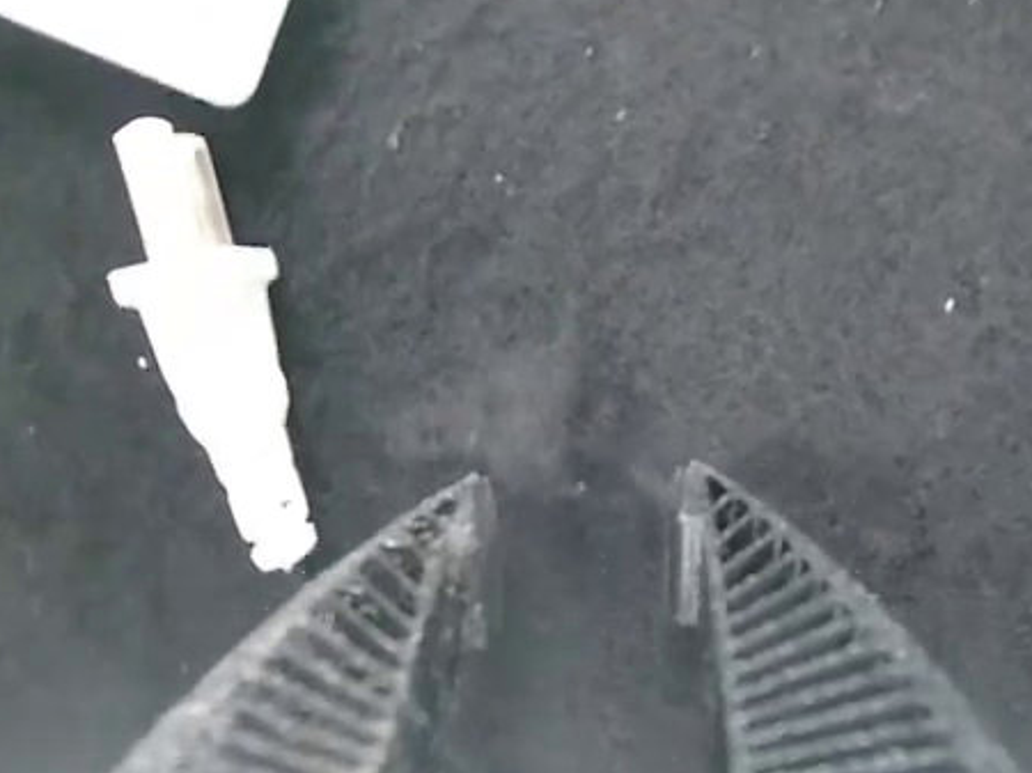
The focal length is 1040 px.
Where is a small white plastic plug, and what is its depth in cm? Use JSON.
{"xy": [198, 287], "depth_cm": 12.6}
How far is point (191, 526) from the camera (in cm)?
13.9
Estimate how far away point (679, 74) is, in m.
0.131
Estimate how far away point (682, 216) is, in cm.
13.3
